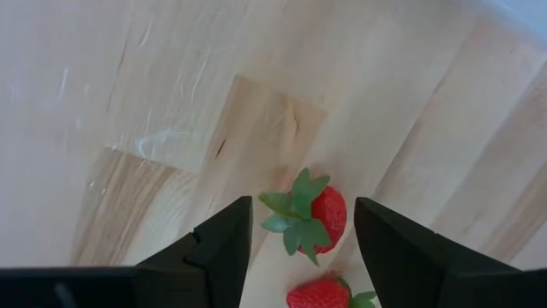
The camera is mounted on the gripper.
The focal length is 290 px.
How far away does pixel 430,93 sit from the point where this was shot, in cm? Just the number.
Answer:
13.2
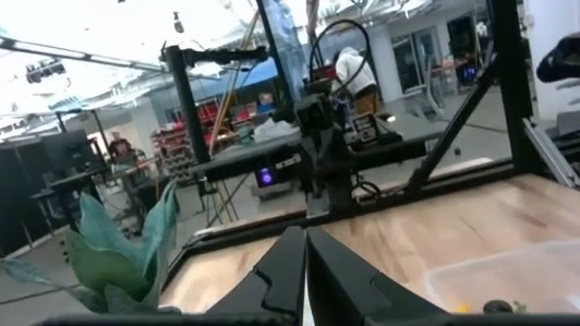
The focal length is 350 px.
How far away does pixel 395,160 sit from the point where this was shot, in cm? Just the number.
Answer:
100.0
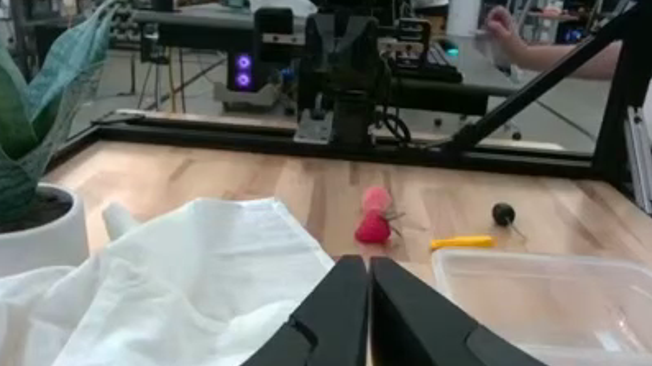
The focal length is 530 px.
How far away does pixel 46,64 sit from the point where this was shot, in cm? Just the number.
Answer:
37.7
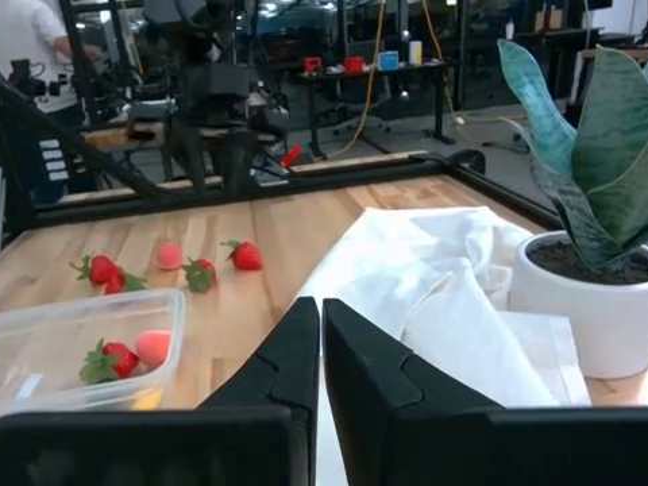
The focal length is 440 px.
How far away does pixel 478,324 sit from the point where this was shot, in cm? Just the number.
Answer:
30.9
